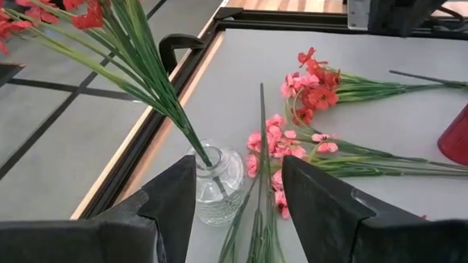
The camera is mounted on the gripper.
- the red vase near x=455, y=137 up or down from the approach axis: down
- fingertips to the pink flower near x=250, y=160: 0.248 m
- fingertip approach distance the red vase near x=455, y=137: 0.196 m
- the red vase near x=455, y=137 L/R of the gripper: right
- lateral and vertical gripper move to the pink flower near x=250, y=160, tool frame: right 0.037 m; down 0.112 m
